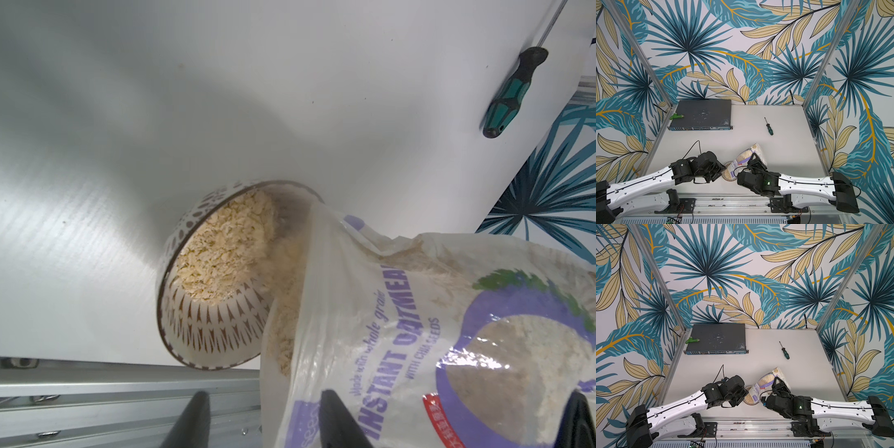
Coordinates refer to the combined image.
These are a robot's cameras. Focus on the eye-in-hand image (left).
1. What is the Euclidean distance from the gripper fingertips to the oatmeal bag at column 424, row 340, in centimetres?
7.5 cm
